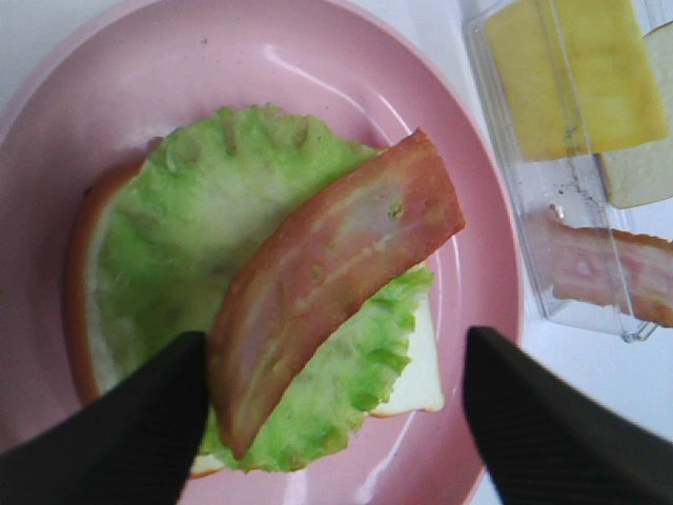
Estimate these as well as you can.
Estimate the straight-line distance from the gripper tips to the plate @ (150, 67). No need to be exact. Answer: Estimated at 11 cm.
